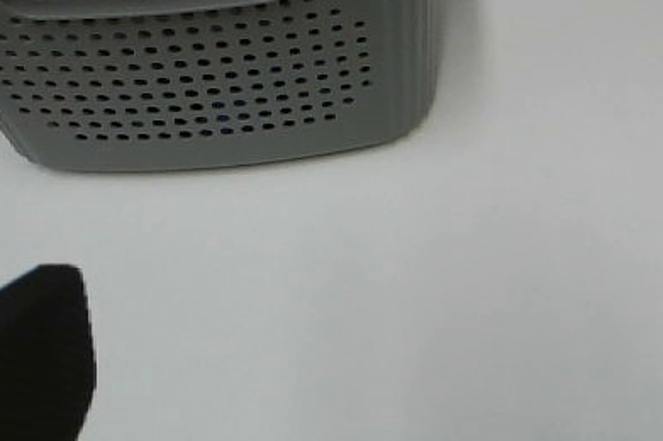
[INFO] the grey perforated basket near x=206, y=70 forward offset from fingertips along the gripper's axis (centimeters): 26
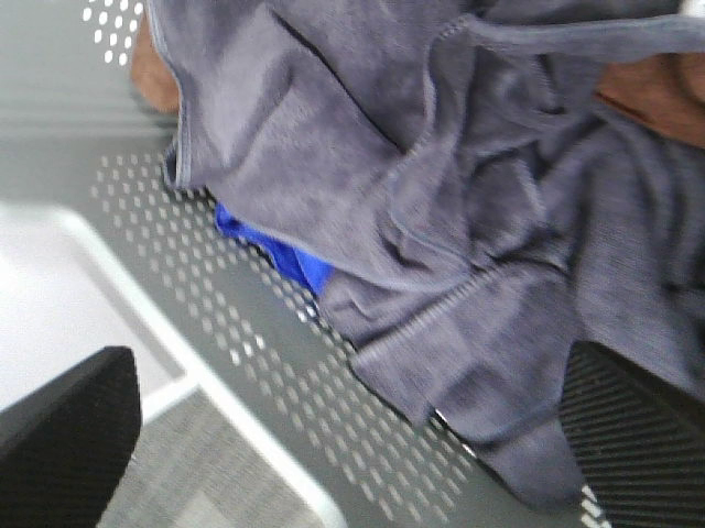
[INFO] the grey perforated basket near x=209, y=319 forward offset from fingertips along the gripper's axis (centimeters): 14
